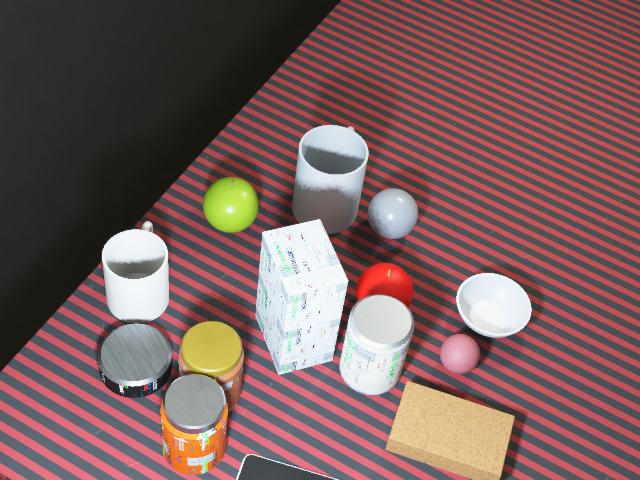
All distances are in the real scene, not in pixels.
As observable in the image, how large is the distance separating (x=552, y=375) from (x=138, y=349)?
0.50m

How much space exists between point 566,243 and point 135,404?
61.5 cm

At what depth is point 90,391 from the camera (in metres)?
1.21

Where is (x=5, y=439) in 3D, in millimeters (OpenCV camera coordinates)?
(-350, 222, 1164)

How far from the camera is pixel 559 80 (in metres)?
1.62

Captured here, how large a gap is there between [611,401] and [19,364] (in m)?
0.71

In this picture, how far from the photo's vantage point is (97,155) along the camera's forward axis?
1676mm

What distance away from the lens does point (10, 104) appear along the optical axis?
1.39 meters

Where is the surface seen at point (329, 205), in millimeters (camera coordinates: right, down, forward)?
(12, -44, 1344)

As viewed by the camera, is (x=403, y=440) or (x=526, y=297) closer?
(x=403, y=440)

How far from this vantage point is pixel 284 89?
5.092 ft

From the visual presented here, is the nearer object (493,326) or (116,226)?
(493,326)

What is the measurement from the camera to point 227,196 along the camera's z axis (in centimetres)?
132.8

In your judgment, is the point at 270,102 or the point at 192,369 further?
the point at 270,102

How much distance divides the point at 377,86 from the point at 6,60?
54.1 cm

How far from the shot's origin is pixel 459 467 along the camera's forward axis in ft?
3.86

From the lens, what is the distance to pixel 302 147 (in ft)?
4.41
